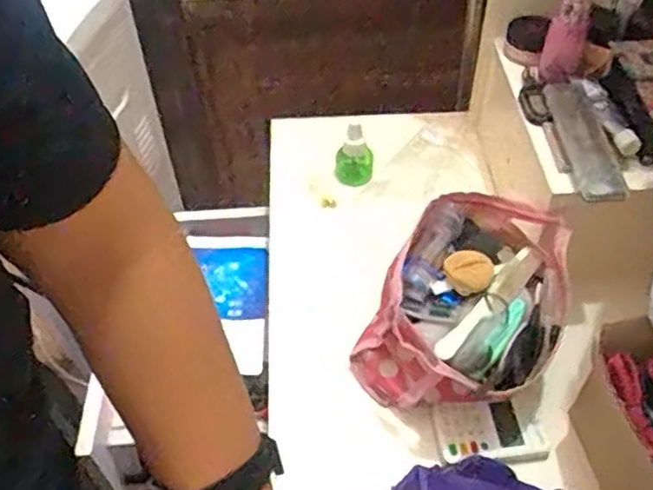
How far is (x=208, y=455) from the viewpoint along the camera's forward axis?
0.382m

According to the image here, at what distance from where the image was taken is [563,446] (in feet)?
1.800

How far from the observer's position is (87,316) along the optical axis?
0.358 m

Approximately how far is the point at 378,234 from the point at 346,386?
0.187m

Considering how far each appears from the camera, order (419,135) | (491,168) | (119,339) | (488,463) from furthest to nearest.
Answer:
(419,135), (491,168), (488,463), (119,339)

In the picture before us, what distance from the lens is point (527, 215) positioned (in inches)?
23.00

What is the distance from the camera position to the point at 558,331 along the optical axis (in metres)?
0.540

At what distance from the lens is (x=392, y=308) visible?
1.754 feet

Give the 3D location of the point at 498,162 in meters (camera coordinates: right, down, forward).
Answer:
(0.193, -0.092, 0.742)

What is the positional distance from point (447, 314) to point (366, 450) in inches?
11.29

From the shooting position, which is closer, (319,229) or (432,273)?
(432,273)

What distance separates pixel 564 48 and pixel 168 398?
1.715 ft

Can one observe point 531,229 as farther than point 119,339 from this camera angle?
Yes

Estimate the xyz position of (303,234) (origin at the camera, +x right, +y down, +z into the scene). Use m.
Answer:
(-0.027, -0.013, 0.781)

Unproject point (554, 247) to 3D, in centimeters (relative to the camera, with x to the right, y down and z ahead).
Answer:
(19.6, 0.2, 56.9)

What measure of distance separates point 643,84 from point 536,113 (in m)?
0.097

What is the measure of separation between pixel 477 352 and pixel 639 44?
338mm

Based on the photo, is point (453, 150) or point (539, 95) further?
point (453, 150)

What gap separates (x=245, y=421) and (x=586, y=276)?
0.450m

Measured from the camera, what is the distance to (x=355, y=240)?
2.422 feet

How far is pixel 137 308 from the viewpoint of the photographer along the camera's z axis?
0.351 m

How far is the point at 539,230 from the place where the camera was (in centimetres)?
57.5

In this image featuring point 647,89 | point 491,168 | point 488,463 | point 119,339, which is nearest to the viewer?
point 119,339
